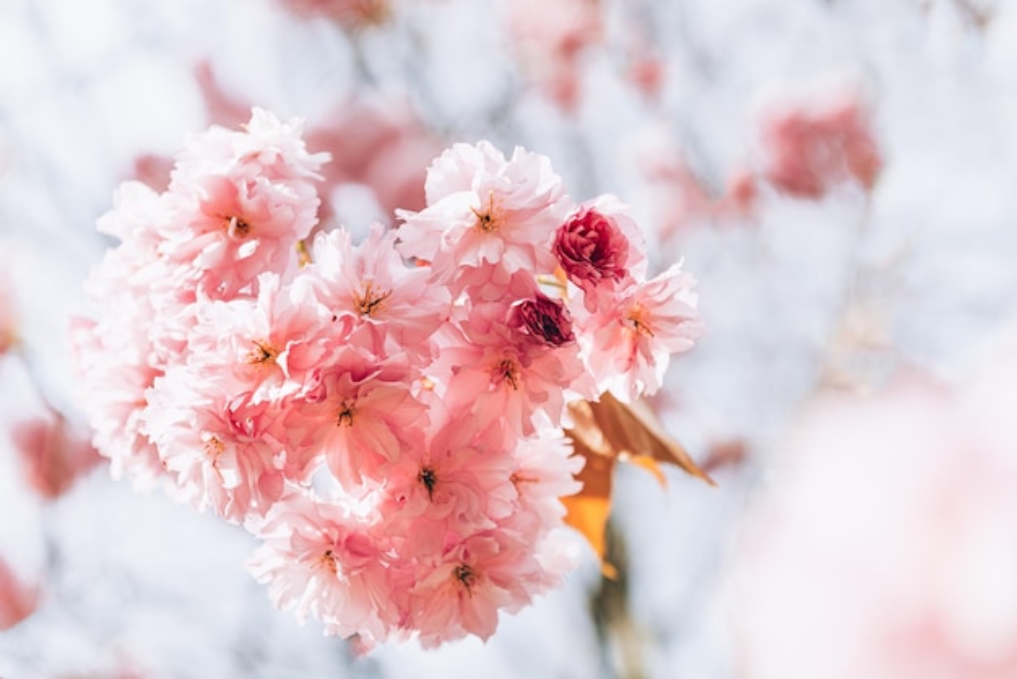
Prompt: Could you figure out which of the sakura flower located at (484, 215) and the curled dry leaf located at (603, 452) is farther away? Return JSON.
Response: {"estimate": "curled dry leaf"}

Prompt: What is the distance between the camera and the dark pink bud located at (592, 249) (centimeters)? Return JSON.
Response: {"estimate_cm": 42.5}

Prompt: Judging by the image, how wide do you think the dark pink bud located at (592, 249) is (centimeters)? Return JSON.
Response: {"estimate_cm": 2.0}

Prompt: Would a 13 cm slot accommodate the blurred pink blossom located at (819, 147) widthwise? Return JSON.
Response: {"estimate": true}

Prompt: Looking at the picture, what's the actual width of the sakura flower located at (484, 215) (centimeters)? Return JSON.
Response: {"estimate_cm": 4.6}

